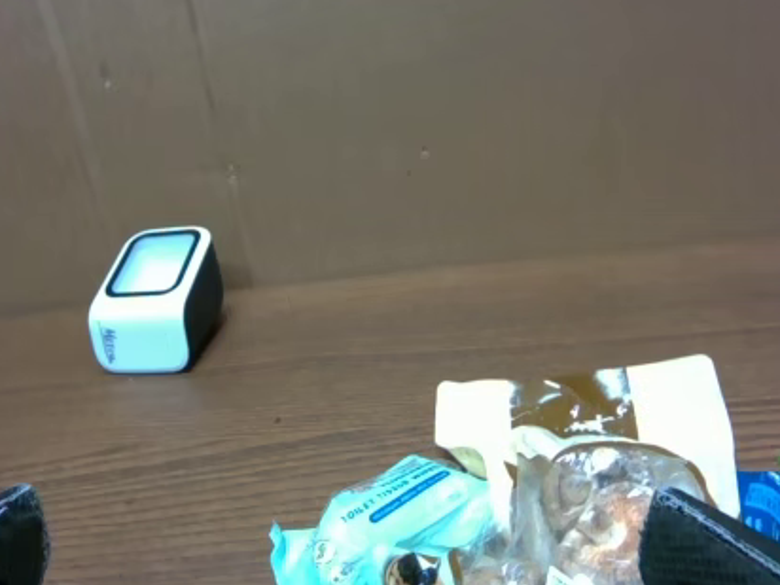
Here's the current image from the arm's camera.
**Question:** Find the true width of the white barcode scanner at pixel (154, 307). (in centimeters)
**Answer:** I'd put it at 11.3cm.

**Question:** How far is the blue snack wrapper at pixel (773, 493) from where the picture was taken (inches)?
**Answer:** It's 10.5in away.

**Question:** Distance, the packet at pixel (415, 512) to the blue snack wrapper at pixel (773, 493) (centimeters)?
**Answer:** Approximately 15.7cm.

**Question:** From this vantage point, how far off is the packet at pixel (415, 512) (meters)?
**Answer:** Approximately 0.289m.

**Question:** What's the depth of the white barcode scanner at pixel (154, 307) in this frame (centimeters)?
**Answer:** Somewhere near 50.1cm.

